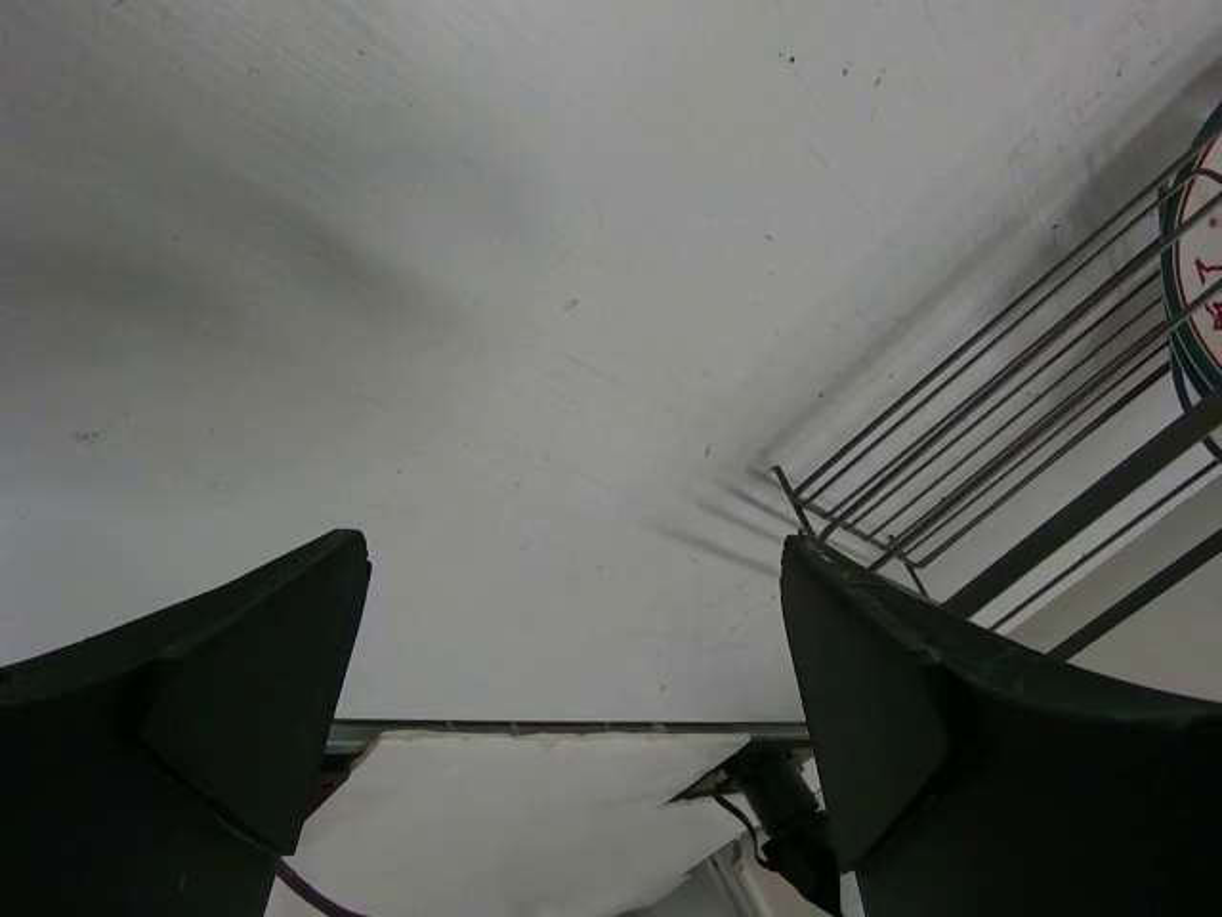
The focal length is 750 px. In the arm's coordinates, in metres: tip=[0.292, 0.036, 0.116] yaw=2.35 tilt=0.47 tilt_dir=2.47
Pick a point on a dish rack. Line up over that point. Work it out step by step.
Dish rack: at (1054, 371)
Spot straight below the gripper: (416, 282)
Gap right in the image ≈ 0.347 m
Gap up in the image ≈ -0.162 m
Image right, in the arm's axes = (cos(yaw), sin(yaw)) = (cos(2.35), sin(2.35)) = (-0.703, 0.711)
Image up, in the arm's axes = (-sin(yaw), cos(yaw)) = (-0.711, -0.703)
Move = gap right · image right + gap up · image up = 0.347 · (-0.703, 0.711) + (-0.162) · (-0.711, -0.703) = (-0.129, 0.361) m
Goal = tip + move = (0.292, 0.036) + (-0.129, 0.361) = (0.163, 0.397) m
Length of the move = √((-0.129)² + 0.361²) = 0.383 m
Already lined up (within 0.02 m)? 0.383 ≥ 0.02, so no
